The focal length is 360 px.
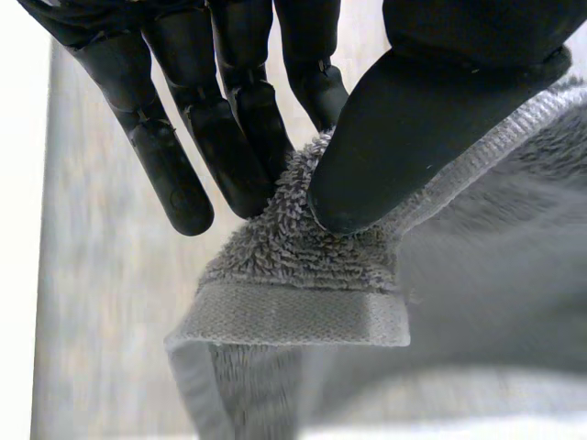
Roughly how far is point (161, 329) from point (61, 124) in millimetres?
367

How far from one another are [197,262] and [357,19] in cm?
51.0

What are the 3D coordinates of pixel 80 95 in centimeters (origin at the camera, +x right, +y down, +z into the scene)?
(-34.6, -20.6, 57.6)

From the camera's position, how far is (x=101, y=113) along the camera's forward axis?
22.79 inches

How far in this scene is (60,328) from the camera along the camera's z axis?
0.558 m

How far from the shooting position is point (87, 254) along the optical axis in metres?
0.568

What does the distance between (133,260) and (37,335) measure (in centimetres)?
18.1

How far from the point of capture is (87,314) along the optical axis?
56.4 cm

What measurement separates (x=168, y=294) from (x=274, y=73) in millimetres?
414

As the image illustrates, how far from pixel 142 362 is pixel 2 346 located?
7.24 inches

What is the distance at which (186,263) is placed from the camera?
585mm

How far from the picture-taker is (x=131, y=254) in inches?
22.66

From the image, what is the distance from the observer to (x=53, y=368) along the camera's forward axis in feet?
1.816

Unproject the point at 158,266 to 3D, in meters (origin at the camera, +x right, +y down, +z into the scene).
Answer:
(-0.220, 0.070, 0.580)

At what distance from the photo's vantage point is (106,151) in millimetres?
577

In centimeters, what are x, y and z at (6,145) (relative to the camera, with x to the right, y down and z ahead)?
(-40.7, -11.0, 50.5)

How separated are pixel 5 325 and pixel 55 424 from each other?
0.615 feet

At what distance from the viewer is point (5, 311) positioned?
48.0cm
